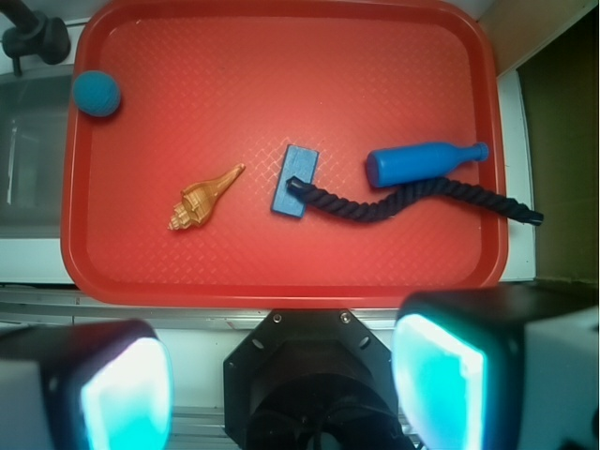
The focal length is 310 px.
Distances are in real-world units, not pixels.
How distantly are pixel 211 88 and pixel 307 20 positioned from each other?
11.9cm

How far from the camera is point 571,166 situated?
0.850 feet

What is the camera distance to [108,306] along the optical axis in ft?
0.912

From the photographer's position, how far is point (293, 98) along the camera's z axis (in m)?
0.293

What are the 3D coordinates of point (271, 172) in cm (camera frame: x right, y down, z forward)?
(-1.3, -5.3, 28.8)

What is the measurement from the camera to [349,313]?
0.878ft

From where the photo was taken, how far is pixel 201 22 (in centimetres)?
29.6

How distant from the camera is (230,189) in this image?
287 mm

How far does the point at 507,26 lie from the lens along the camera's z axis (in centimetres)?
27.2

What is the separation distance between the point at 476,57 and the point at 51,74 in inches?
17.13

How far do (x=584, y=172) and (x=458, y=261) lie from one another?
0.135 m

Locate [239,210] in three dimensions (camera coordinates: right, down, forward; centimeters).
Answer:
(-4.2, -1.8, 28.6)

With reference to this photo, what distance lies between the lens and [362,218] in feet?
0.904

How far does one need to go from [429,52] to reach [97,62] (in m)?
0.332

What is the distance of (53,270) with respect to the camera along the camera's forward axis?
289mm

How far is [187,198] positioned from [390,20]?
268 mm

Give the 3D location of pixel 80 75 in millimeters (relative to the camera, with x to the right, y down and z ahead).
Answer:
(-181, -136, 257)

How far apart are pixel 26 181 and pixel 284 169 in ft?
0.995
